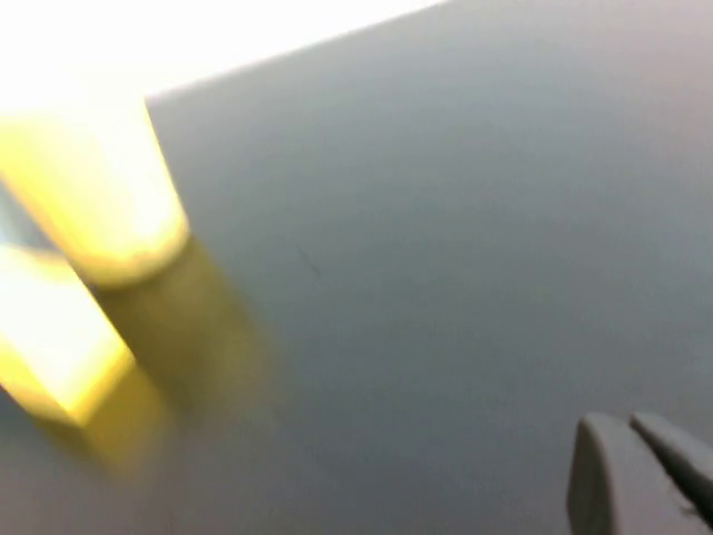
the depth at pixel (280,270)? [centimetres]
26.1
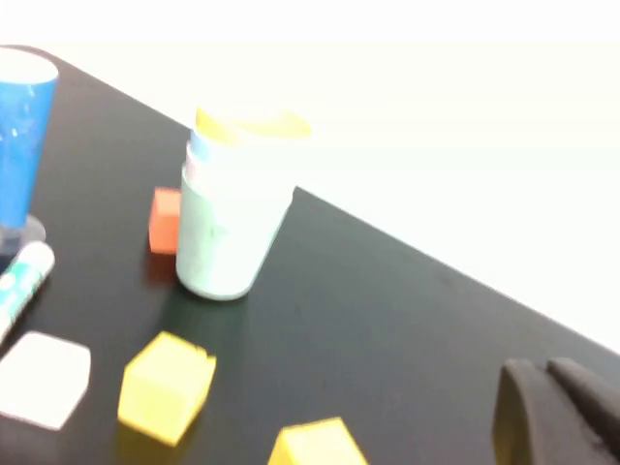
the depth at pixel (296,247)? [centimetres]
42.8
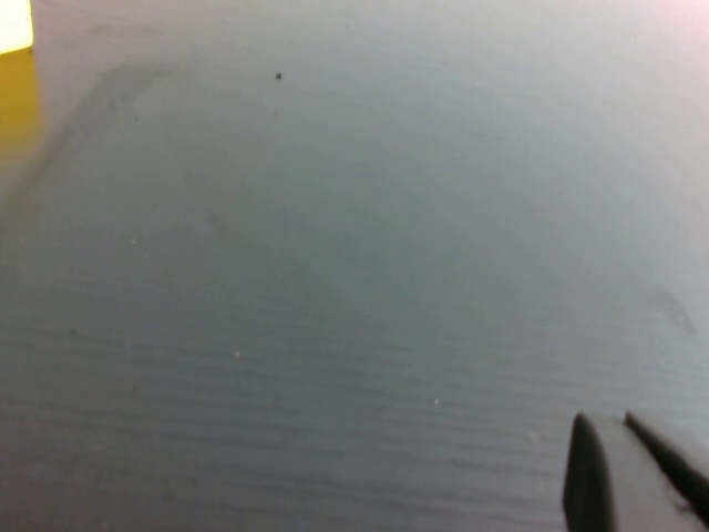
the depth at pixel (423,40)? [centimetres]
26.8
